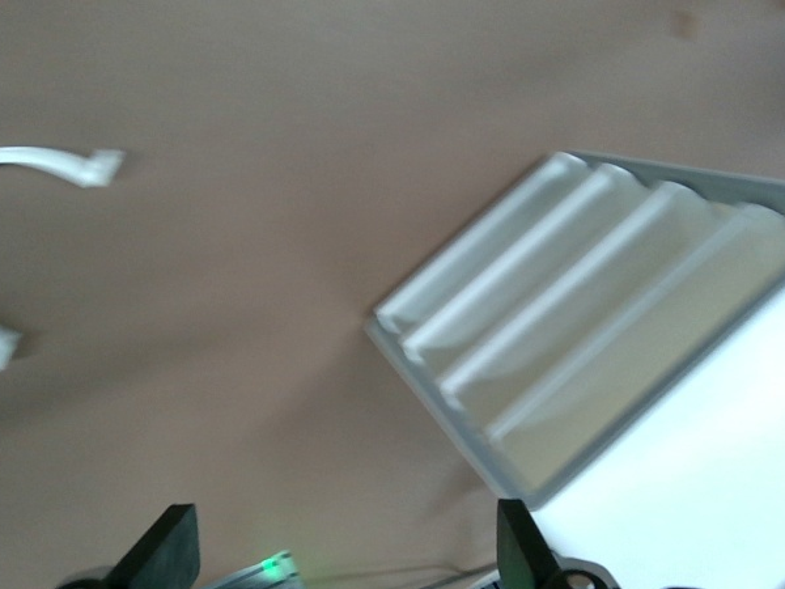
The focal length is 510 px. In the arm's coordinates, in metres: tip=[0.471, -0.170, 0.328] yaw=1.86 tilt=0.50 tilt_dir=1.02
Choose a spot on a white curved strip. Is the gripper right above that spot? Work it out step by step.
White curved strip: at (25, 157)
Where the gripper would land: (237, 236)
Error right in the picture: about -0.139 m
Error up in the picture: about 0.079 m
Picture right, in the arm's axes = (cos(yaw), sin(yaw)) = (cos(1.86), sin(1.86)) = (-0.285, 0.958)
Picture up, in the arm's axes = (-sin(yaw), cos(yaw)) = (-0.958, -0.285)
Move = error right * picture right + error up * picture up = -0.139 * (-0.285, 0.958) + 0.079 * (-0.958, -0.285) = (-0.036, -0.156) m
Goal = tip + move = (0.471, -0.170) + (-0.036, -0.156) = (0.435, -0.326) m
Distance to move = sqrt((-0.036)^2 + (-0.156)^2) = 0.160 m
Lined up (within 0.02 m)? 0.160 >= 0.02, so no
